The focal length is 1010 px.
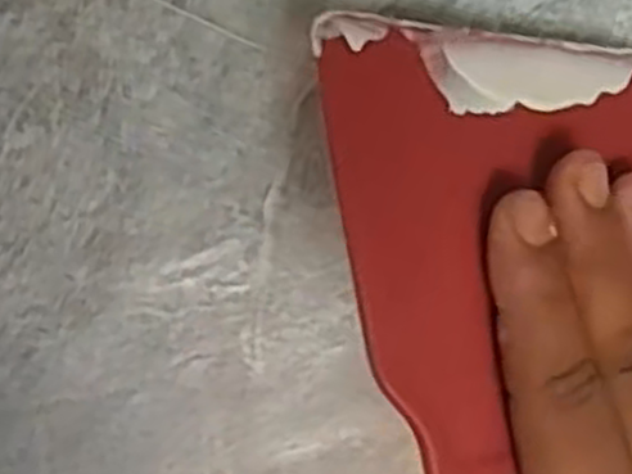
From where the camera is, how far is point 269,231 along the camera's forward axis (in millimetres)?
291

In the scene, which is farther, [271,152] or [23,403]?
[23,403]

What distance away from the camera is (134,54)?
240 mm

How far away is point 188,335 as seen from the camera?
31.1cm

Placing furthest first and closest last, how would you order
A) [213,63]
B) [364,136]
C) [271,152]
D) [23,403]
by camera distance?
1. [23,403]
2. [271,152]
3. [213,63]
4. [364,136]

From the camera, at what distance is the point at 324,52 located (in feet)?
0.718

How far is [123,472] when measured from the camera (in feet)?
1.139

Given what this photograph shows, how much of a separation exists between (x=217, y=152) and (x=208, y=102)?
0.017 meters

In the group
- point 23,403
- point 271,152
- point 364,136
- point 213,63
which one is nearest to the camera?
point 364,136

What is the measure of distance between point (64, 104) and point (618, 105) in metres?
0.140

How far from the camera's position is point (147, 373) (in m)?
0.315

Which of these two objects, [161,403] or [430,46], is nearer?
[430,46]

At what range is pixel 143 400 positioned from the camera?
0.323m

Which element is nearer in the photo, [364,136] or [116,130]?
[364,136]

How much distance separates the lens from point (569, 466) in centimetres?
22.9

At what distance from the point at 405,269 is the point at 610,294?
0.050 m

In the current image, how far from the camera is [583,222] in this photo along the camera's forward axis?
23.6cm

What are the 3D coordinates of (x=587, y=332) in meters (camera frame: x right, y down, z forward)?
(0.064, 0.022, 0.236)

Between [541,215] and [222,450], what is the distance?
171 millimetres

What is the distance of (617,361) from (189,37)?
0.412 ft

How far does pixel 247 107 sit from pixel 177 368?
0.323 feet

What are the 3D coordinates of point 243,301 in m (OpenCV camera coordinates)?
(-0.022, 0.020, 0.308)

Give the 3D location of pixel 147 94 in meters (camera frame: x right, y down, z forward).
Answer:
(-0.041, -0.035, 0.248)
